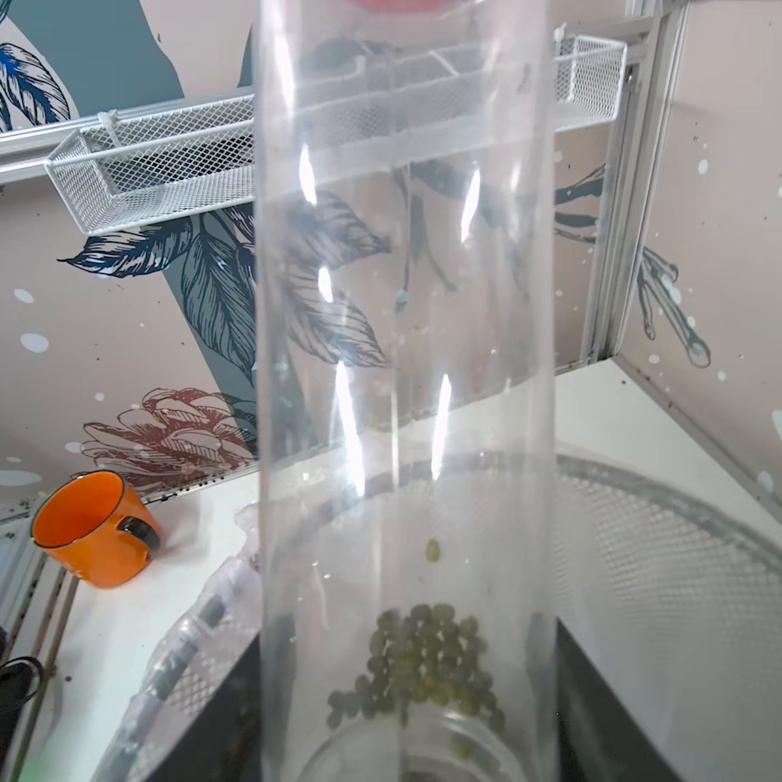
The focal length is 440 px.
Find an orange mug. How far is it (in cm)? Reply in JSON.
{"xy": [96, 528], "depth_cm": 42.1}
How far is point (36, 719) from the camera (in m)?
0.387
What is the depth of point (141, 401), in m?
0.541
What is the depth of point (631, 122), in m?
0.491
